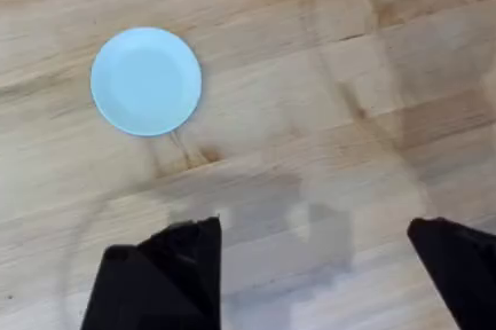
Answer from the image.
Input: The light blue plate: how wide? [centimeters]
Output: 11.4 centimetres.
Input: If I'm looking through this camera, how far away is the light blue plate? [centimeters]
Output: 44.0 centimetres.
